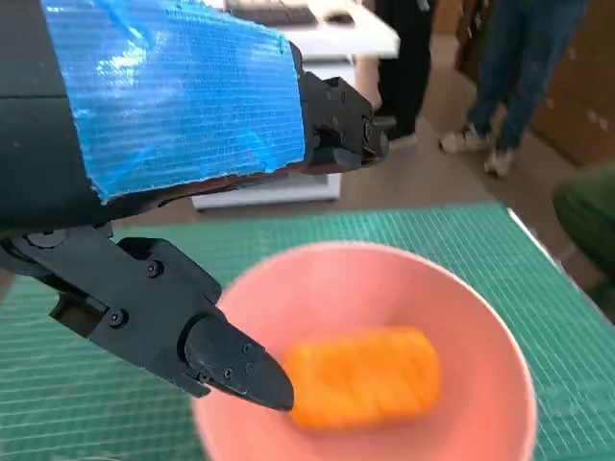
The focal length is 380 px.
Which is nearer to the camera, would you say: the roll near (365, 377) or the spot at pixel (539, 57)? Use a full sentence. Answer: Between the roll near (365, 377) and the spot at pixel (539, 57), the one closer to the camera is the roll near (365, 377).
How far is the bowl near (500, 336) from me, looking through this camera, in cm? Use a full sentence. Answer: From where the picture was taken, the bowl near (500, 336) is about 23.9 cm away.
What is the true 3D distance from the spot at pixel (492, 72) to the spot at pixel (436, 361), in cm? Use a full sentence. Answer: The distance separating the spot at pixel (492, 72) and the spot at pixel (436, 361) is roughly 196.2 cm.
